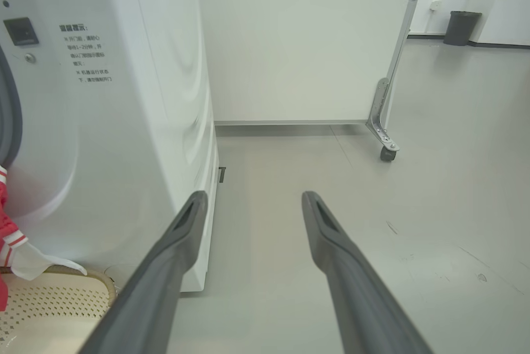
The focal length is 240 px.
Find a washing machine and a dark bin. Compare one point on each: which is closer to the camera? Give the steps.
Washing machine: pixel (88, 64), depth ≈ 20.2 cm
Dark bin: pixel (463, 21), depth ≈ 197.8 cm
Depths: 20.2 < 197.8
Answer: washing machine
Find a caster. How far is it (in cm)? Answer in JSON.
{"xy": [388, 154], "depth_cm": 79.9}
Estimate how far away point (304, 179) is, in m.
0.75
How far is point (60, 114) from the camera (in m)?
0.24
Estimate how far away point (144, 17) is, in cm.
23.0
